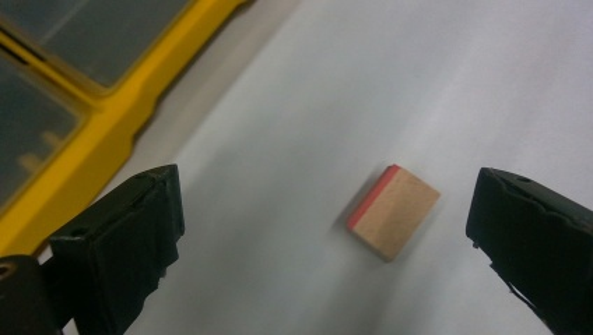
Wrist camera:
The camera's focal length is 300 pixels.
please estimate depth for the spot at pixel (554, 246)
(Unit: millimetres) 64 millimetres
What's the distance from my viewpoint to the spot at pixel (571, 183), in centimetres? 13.6 centimetres
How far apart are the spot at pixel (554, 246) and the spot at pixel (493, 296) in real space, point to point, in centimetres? 7.6 centimetres
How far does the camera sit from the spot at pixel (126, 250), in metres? 0.064 metres
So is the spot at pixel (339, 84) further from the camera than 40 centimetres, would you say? Nope
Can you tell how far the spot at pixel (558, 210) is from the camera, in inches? 2.5 inches
